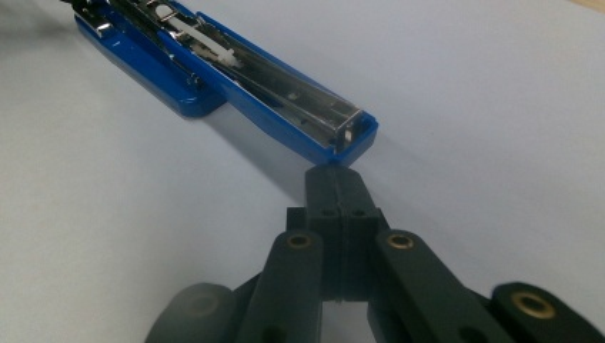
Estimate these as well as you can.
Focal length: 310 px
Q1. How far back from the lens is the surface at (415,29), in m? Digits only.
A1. 0.199

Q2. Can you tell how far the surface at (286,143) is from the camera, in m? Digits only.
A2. 0.117

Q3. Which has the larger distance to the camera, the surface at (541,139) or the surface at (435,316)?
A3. surface at (541,139)

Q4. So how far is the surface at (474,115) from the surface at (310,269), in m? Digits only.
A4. 0.139

